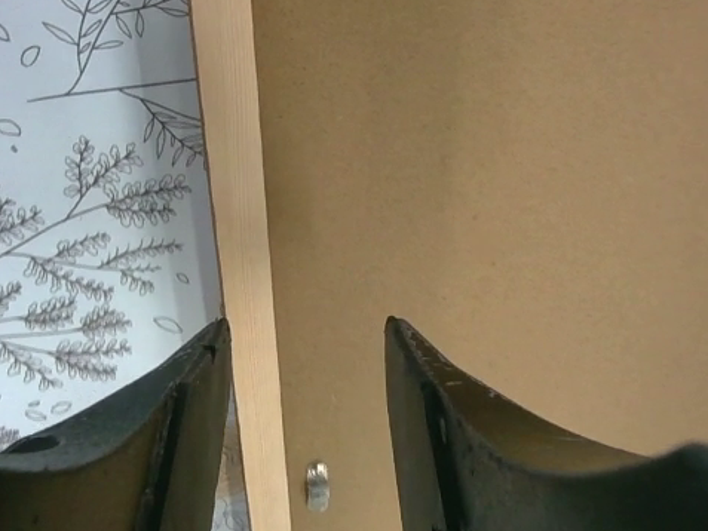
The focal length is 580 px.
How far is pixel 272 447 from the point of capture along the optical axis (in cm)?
19.4

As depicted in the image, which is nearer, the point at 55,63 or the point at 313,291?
the point at 55,63

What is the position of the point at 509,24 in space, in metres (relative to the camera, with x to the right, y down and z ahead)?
(0.047, -0.073, 0.178)

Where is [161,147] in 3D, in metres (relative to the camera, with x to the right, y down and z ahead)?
(-0.057, -0.035, 0.167)

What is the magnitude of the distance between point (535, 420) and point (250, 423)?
119mm

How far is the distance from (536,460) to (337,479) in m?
0.182

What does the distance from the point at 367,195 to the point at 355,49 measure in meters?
0.045

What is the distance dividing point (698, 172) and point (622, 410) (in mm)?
105

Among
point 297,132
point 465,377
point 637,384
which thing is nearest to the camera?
point 465,377

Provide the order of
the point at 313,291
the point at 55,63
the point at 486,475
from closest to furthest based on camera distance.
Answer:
the point at 486,475, the point at 55,63, the point at 313,291

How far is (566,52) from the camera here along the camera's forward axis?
18.6 cm

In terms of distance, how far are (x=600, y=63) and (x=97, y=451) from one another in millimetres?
187

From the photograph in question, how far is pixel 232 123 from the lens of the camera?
0.149 meters

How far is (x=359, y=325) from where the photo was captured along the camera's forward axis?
0.207 m

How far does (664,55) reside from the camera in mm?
195

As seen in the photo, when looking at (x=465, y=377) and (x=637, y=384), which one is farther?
(x=637, y=384)

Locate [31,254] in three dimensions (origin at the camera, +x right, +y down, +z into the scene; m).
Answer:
(-0.097, -0.003, 0.168)

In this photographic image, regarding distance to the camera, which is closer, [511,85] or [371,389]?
[511,85]

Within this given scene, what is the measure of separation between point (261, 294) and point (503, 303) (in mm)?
96

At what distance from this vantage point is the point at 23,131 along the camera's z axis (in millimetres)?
154

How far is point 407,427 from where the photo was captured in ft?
0.363

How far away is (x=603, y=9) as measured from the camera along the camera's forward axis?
0.184 m

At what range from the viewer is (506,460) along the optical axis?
6.3 centimetres
